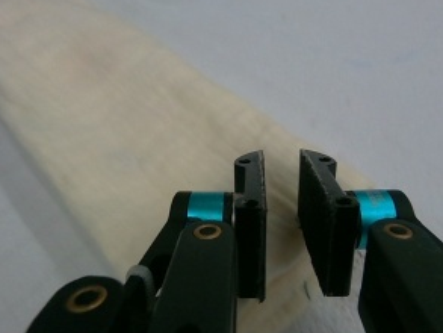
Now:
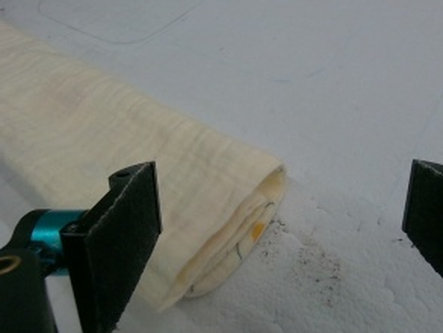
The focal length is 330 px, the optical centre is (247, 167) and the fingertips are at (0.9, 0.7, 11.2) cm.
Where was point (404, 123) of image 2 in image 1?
out of view
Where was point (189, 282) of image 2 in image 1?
[246, 330]
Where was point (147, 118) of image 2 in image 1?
[195, 100]
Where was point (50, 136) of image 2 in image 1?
[76, 112]
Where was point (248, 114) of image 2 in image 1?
[318, 103]
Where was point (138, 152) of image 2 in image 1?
[180, 144]
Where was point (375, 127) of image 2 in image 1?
out of view
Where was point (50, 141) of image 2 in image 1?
[76, 118]
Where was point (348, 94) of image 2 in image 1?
out of view
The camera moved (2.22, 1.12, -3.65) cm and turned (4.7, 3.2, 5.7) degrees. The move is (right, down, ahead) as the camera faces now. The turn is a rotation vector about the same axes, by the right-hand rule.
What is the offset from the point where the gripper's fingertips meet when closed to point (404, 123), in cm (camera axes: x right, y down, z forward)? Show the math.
Match in image 1: out of view, so can't triangulate
Estimated depth ≈ 18.6 cm
Right of the camera = (x - centre x) × depth / focal length = (404 - 247) × 18.6 / 330 = 8.8 cm
Down from the camera = (y - centre y) × depth / focal length = (123 - 167) × 18.6 / 330 = -2.5 cm
From the fingertips = (right, down, depth) - fingertips = (8.8, -2.5, 18.6) - (0.9, 0.7, 11.2) = (7.9, -3.2, 7.4) cm
Is that point where the fingertips would close? no
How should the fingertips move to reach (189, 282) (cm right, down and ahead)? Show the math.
Match in image 1: (246, 330)
Lens distortion: small
With the camera's turn undone = (246, 330) rotated by (-4.7, -3.2, -5.7) degrees = (245, 365)
Shift in y = 365 - 282 = 83 px
Pixels from centre = 365 - 167 = 198 px
Depth = (focal length × move down - pixels from centre × move ahead) / shift = (330 × 1.12 - 198 × (-3.65)) / 83 = (369.6 - (-722.7)) / 83 = 1092.3 / 83 = 13.2 cm
Right of the camera = (x - centre x) × depth / focal length = (189 - 247) × 13.2 / 330 = -2.3 cm
Down from the camera = (y - centre y) × depth / focal length = (282 - 167) × 13.2 / 330 = 4.6 cm
From the fingertips = (right, down, depth) - fingertips = (-2.3, 4.6, 13.2) - (0.9, 0.7, 11.2) = (-3.2, 3.9, 2.0) cm
Is that point where the fingertips would close? no
